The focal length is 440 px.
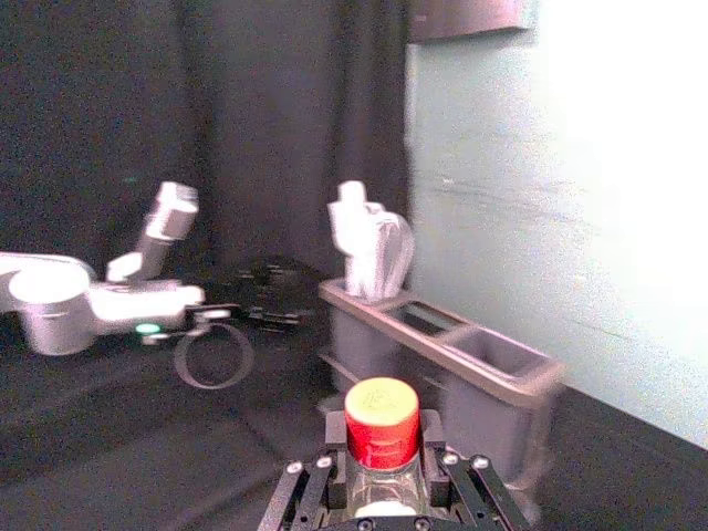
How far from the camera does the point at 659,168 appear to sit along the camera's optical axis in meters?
0.681

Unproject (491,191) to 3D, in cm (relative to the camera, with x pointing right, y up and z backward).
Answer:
(29.0, 15.6, -91.2)

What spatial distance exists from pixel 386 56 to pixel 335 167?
0.870 feet

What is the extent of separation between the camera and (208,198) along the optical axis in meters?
0.904

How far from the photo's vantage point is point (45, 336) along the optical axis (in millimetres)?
435

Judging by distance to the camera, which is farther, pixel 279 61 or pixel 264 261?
pixel 264 261

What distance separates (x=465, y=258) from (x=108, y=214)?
0.743 m

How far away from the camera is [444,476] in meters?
0.131

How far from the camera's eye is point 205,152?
87.0cm

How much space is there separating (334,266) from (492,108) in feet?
1.694

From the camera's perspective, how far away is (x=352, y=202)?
42.4 centimetres

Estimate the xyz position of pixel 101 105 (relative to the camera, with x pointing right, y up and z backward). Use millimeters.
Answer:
(-435, 278, -745)

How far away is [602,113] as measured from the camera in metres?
0.723

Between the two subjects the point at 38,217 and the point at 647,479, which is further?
the point at 38,217

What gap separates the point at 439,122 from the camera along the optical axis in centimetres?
97.4

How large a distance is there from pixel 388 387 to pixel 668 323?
2.513 ft

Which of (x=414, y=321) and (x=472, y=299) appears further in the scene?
(x=472, y=299)

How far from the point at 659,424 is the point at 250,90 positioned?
98.8cm

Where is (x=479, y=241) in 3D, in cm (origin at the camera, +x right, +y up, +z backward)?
(27.9, 5.4, -96.2)

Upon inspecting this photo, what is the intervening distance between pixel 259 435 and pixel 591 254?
0.654 m

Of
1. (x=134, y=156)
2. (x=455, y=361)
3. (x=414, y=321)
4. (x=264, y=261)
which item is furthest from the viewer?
(x=264, y=261)

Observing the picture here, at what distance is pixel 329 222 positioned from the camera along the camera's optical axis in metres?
1.063

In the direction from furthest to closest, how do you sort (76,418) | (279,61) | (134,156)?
(279,61) > (134,156) > (76,418)
